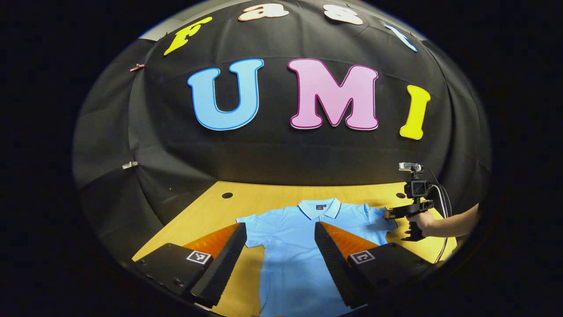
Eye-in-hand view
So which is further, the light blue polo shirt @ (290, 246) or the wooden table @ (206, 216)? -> wooden table
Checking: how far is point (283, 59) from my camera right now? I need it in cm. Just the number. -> 37.4
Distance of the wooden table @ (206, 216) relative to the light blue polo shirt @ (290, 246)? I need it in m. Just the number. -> 0.330
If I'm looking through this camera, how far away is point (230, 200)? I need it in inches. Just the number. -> 21.9
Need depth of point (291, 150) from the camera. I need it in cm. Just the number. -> 55.1
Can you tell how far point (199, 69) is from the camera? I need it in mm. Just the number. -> 394
